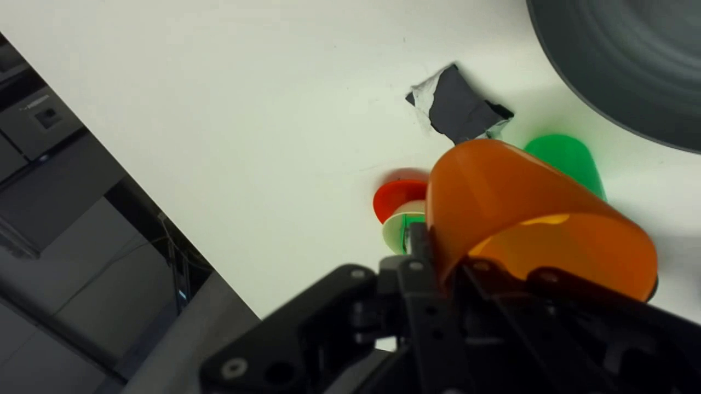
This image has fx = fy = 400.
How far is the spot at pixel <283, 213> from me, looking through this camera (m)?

~0.549 m

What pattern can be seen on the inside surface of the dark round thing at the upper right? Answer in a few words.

Faint concentric rings

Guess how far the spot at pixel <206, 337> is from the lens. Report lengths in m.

~1.269 m

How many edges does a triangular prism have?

A triangular prism has nine edges.

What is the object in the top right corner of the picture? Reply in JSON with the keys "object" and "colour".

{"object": "round dish or pan", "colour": "dark grey"}

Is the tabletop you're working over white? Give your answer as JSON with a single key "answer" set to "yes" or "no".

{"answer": "yes"}

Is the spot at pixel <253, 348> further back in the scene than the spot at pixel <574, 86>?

no

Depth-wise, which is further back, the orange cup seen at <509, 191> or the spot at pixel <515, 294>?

the orange cup seen at <509, 191>

